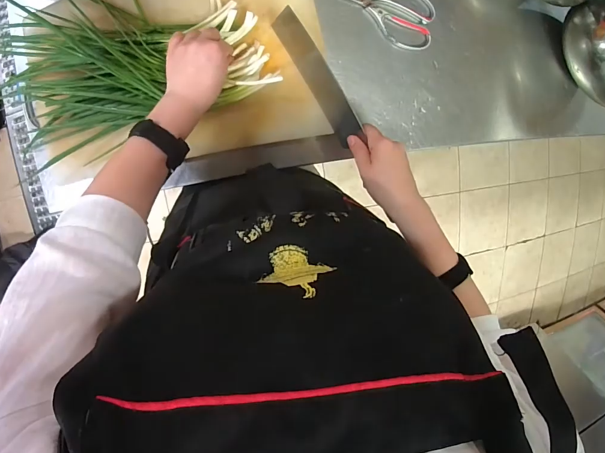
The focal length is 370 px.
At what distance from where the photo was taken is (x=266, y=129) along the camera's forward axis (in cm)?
50.2

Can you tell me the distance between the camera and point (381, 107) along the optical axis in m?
0.536

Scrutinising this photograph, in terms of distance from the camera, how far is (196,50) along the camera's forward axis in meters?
0.373

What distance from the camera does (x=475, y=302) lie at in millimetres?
402

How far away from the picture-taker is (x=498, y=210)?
142.4 cm

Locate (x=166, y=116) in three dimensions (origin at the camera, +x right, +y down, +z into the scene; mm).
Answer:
(-139, -118, 358)

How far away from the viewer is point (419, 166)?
4.365 ft

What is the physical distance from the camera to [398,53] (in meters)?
0.513

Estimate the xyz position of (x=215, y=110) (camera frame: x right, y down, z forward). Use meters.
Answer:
(-0.116, -0.162, 0.484)

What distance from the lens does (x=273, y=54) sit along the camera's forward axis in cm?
47.3

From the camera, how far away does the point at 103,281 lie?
0.262m

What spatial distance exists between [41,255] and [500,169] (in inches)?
61.12

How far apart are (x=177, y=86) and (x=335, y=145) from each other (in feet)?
0.818

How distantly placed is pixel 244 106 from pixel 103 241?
0.291m

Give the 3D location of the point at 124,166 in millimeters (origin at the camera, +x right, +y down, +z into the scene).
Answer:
(-176, -62, 335)
